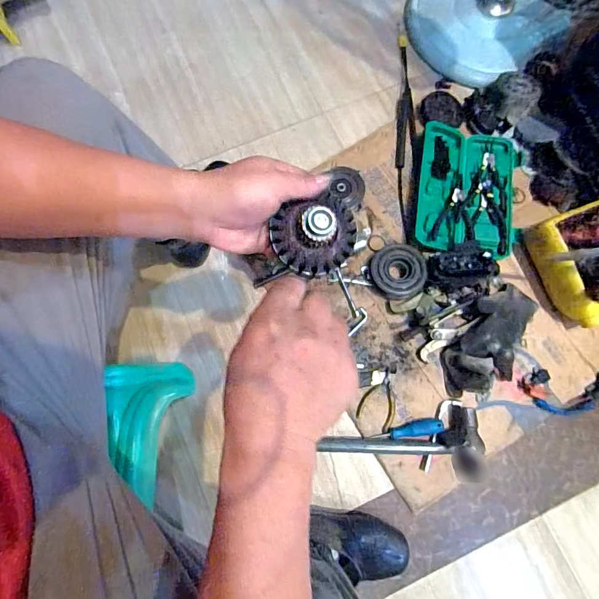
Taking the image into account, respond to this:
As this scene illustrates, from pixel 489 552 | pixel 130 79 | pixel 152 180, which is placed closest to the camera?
pixel 152 180

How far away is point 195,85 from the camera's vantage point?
95.6 centimetres

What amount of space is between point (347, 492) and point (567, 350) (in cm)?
52.0

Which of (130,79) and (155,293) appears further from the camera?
(130,79)

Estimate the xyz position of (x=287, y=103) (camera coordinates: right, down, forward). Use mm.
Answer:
(-29, -476, 935)

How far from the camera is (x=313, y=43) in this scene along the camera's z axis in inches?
38.81

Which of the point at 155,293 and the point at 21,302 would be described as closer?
the point at 21,302

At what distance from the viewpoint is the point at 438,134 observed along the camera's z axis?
0.88 meters

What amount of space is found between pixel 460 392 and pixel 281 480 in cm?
60.8

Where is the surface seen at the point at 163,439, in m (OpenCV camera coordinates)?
(-0.268, 0.275, 0.756)

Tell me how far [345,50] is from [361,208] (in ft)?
1.48

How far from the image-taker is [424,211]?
2.703 feet

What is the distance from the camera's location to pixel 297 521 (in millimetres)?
225

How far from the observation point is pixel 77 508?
35.7 centimetres

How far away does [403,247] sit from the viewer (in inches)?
30.93

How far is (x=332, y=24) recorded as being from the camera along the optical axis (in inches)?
39.26

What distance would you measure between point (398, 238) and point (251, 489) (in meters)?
0.70

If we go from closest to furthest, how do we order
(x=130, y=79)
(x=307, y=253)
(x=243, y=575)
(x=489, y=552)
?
1. (x=243, y=575)
2. (x=307, y=253)
3. (x=489, y=552)
4. (x=130, y=79)

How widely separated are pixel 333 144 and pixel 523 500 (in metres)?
0.84

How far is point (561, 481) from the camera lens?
0.72m

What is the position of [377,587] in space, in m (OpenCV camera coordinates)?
(0.140, 0.520, 0.694)

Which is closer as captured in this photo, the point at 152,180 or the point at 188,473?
the point at 152,180

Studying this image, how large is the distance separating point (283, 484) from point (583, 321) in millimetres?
768
